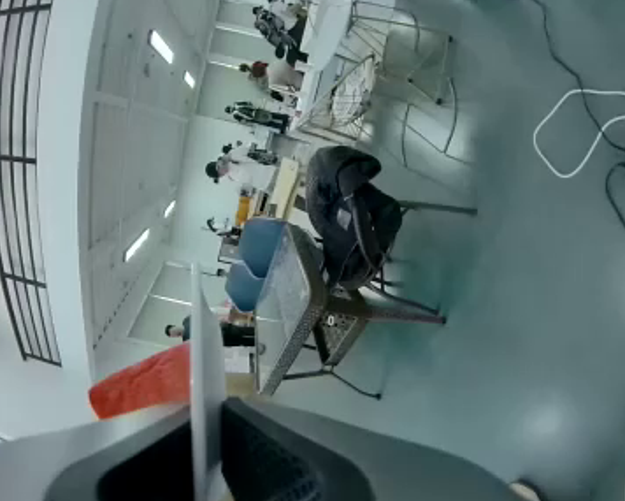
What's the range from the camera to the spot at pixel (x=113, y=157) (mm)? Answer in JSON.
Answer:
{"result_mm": 2766}
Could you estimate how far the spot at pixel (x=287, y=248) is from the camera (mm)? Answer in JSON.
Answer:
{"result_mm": 1280}
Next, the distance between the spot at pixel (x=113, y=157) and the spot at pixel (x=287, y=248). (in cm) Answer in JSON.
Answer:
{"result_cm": 312.0}
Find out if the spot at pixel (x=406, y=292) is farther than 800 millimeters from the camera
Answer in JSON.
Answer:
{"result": true}
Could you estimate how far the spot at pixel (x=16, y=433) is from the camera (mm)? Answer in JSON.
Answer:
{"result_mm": 1527}
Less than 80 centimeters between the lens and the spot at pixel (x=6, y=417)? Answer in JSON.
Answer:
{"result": false}
